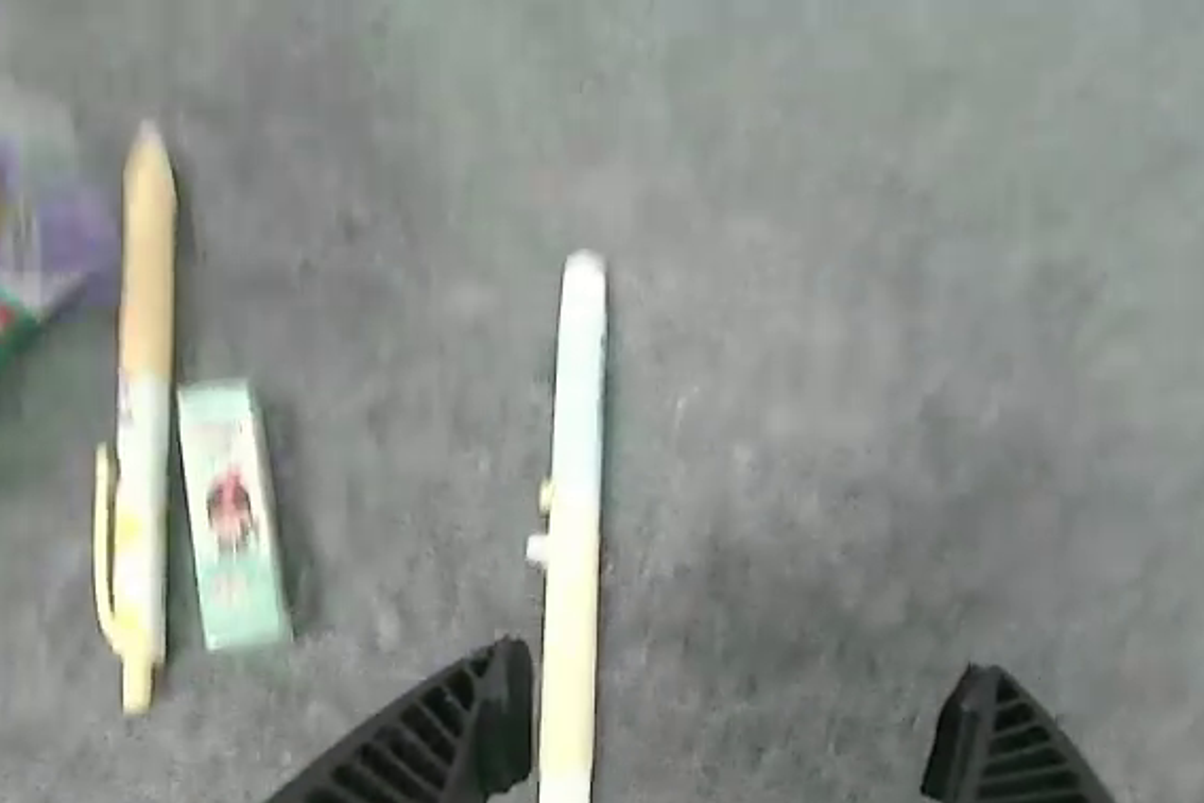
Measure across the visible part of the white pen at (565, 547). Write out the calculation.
Real size: about 1.8 cm
Edge pixels: (527, 546), (599, 549)
Size in the image = sqrt((599 - 527)^2 + (549 - 546)^2) = 72 px
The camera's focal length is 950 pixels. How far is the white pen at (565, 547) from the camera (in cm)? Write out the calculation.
Depth = focal length * real size / size in the image = 950 * 1.8 / 72 = 23.8 cm
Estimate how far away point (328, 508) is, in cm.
23.5
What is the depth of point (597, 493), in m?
0.24
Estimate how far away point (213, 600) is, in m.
0.21
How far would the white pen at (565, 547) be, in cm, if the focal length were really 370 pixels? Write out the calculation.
Depth = focal length * real size / size in the image = 370 * 1.8 / 72 = 9.2 cm
